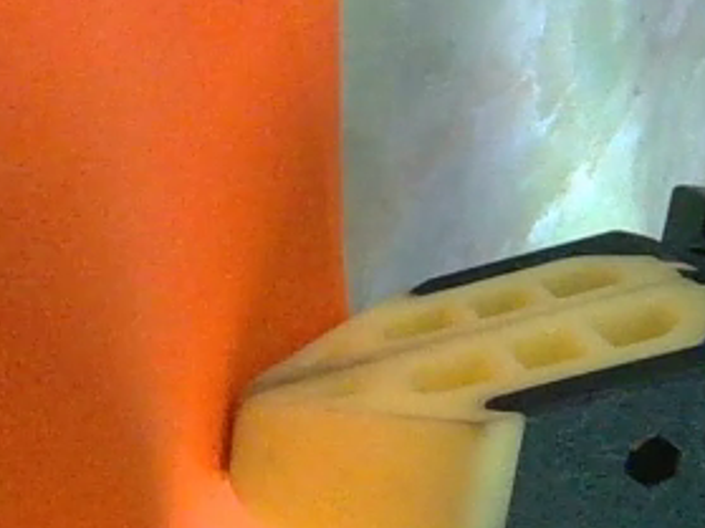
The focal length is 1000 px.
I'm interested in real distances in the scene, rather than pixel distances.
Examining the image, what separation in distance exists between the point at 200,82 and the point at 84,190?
0.025 m

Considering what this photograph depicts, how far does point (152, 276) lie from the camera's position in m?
0.108

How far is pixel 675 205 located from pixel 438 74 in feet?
0.168

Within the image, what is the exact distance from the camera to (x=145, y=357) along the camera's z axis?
11.0 cm

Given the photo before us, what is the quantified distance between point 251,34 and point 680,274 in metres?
0.067

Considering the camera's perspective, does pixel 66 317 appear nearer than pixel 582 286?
Yes

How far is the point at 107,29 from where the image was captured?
0.094 metres

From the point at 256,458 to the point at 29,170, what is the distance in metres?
0.057

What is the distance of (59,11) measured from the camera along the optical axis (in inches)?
3.46

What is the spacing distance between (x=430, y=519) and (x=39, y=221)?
0.056m

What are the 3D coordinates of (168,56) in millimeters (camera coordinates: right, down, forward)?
(-20, -23, 106)

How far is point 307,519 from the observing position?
127mm

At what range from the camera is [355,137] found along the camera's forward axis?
14.8 centimetres

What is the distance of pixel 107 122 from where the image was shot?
0.096 meters

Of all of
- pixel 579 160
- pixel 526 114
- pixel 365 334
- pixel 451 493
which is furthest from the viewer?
pixel 579 160

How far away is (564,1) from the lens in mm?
208

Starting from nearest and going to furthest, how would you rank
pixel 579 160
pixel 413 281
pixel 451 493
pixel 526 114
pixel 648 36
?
pixel 451 493 < pixel 413 281 < pixel 526 114 < pixel 579 160 < pixel 648 36

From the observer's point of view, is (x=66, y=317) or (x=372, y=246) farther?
(x=372, y=246)

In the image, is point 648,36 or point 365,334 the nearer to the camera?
point 365,334

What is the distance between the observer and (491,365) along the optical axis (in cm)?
12.6

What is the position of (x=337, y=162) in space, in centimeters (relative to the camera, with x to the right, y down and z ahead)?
(-0.2, -1.5, 14.4)

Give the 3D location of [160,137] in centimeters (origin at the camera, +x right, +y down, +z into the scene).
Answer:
(-2.1, -1.4, 10.6)
